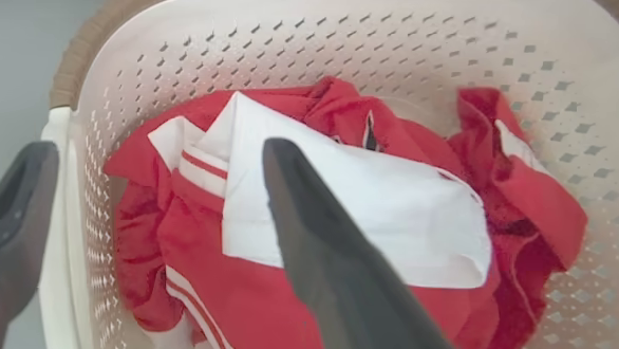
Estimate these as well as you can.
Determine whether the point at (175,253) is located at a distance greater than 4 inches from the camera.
Yes
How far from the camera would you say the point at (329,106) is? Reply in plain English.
In camera coordinates, the point at (329,106) has a depth of 32.4 centimetres.
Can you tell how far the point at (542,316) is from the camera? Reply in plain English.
The camera is separated from the point at (542,316) by 36.2 centimetres.
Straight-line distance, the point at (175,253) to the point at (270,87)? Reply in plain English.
The point at (175,253) and the point at (270,87) sit about 12.2 centimetres from each other.
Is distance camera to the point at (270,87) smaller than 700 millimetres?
Yes
